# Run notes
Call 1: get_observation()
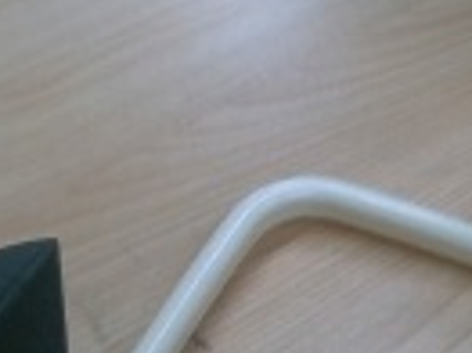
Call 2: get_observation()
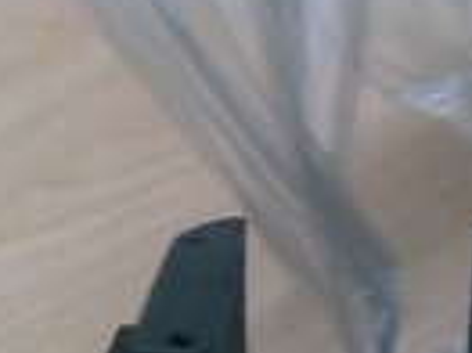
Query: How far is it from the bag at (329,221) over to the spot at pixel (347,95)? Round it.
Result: Approx. 3 cm.
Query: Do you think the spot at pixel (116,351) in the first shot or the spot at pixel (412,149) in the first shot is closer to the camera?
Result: The spot at pixel (116,351) in the first shot.
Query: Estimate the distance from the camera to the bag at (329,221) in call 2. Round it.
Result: Approx. 17 cm.
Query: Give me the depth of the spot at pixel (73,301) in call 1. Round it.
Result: Approx. 22 cm.
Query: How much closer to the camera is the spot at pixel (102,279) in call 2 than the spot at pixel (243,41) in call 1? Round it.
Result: 12 cm.
